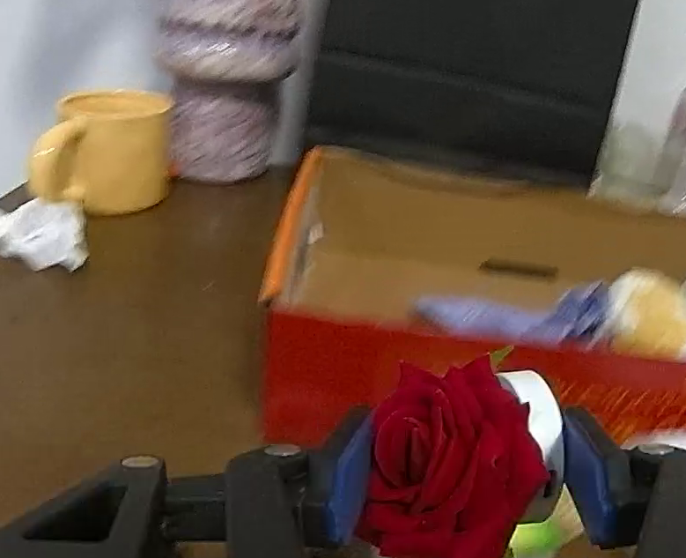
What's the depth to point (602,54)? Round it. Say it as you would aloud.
Forty-nine centimetres
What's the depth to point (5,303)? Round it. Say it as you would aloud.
Thirty-six centimetres
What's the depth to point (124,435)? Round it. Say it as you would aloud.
Twenty-eight centimetres
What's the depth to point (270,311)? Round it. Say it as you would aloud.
Twenty-five centimetres
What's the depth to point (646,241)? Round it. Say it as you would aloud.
Forty-seven centimetres
